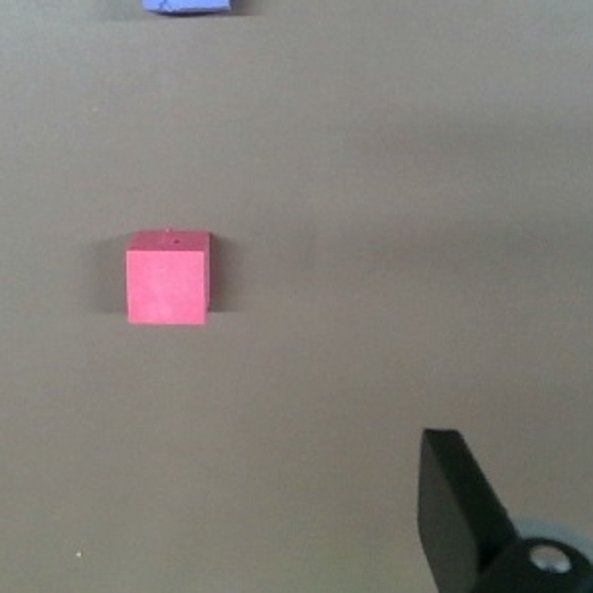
Looking at the gripper camera image, is the pinkish-red cube @ column 169, row 261 wider than 0.098 m? Write 1 for yes and 0 for no.
0
Does the pinkish-red cube @ column 169, row 261 need to be pushed right or left to be horizontally centred in the photo?
Right.
